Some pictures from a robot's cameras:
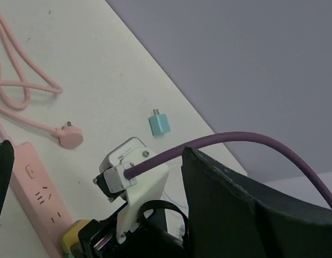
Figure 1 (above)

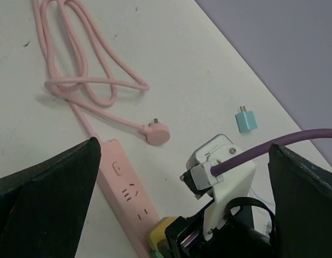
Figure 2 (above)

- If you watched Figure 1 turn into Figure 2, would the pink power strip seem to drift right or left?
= right
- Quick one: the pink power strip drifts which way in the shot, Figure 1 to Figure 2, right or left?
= right
